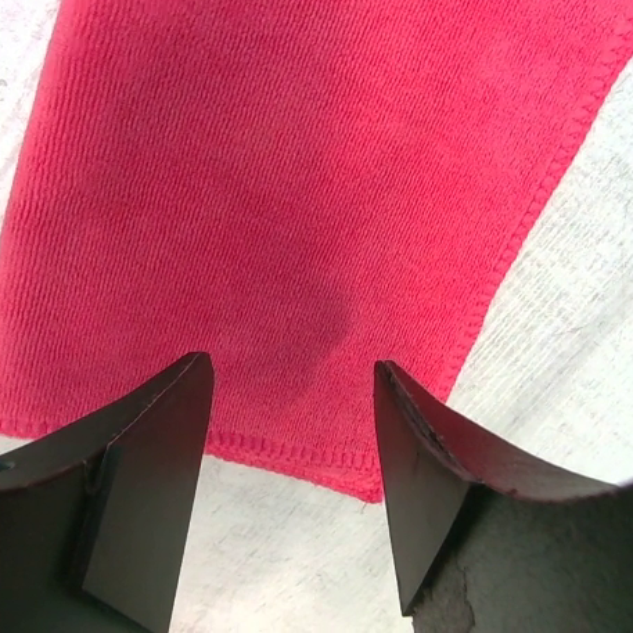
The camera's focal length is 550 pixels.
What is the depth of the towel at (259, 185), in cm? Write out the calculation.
True size ≈ 14.5 cm
Opposite edges: (24, 142), (525, 235)
Apparent size = √((525 - 24)² + (235 - 142)²) = 510 px
Distance = focal length × true size / apparent size = 550 × 14.5 / 510 = 15.6 cm
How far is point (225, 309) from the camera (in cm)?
15.8
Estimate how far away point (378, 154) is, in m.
0.151
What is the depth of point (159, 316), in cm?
15.4
